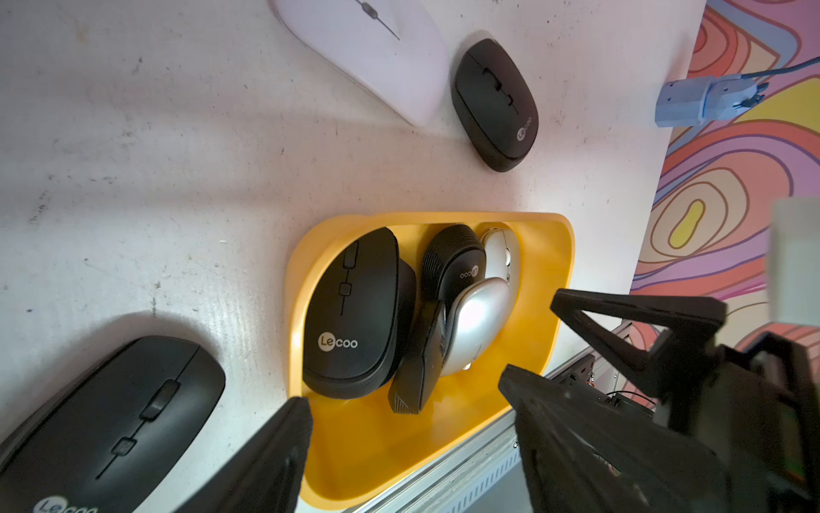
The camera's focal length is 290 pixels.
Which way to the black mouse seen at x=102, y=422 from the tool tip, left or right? Left.
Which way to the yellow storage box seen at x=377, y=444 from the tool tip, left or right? Left.
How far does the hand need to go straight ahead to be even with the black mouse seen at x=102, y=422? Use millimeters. Roughly 17 millimeters.
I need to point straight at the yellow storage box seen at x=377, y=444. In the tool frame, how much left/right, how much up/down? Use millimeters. 24 millimeters left, 117 millimeters down.
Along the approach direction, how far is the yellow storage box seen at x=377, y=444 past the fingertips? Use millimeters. Roughly 61 millimeters.
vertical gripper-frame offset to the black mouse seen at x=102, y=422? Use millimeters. 29 millimeters down.
